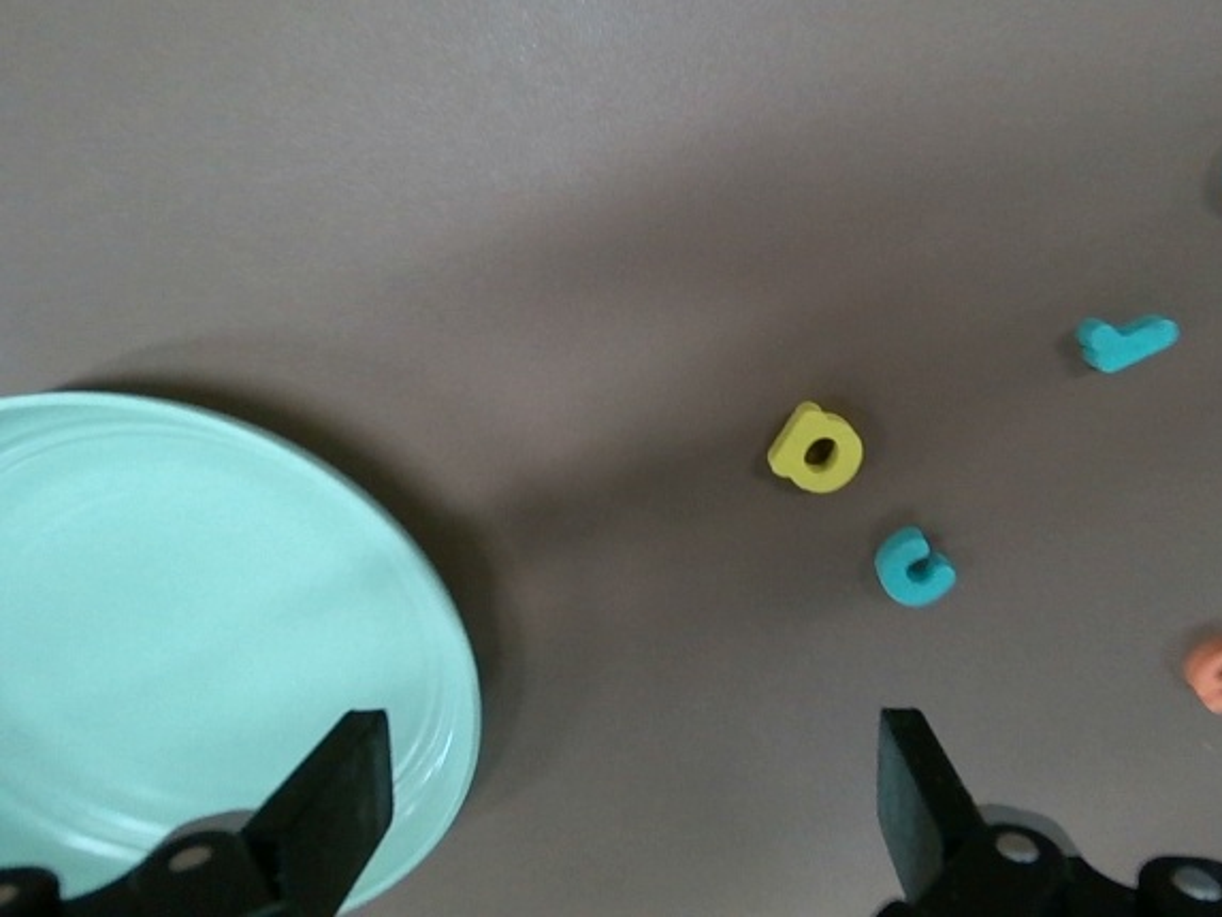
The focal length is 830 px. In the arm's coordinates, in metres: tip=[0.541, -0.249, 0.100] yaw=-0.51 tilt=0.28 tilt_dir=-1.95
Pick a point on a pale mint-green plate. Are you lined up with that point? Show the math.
Pale mint-green plate: at (210, 596)
Spot straight below the gripper: (642, 495)
Offset right in the picture ~ -0.137 m
Offset up in the picture ~ -0.026 m
Picture right, in the arm's axes = (cos(yaw), sin(yaw)) = (cos(-0.51), sin(-0.51)) = (0.873, -0.488)
Picture up, in the arm's axes = (-sin(yaw), cos(yaw)) = (0.488, 0.873)
Move = offset right * picture right + offset up * picture up = -0.137 * (0.873, -0.488) + (-0.026) * (0.488, 0.873) = (-0.132, 0.044) m
Goal = tip + move = (0.541, -0.249) + (-0.132, 0.044) = (0.409, -0.205) m
Length of the move = sqrt((-0.132)**2 + 0.044**2) = 0.139 m
Lined up (within 0.02 m)? 0.139 >= 0.02, so no
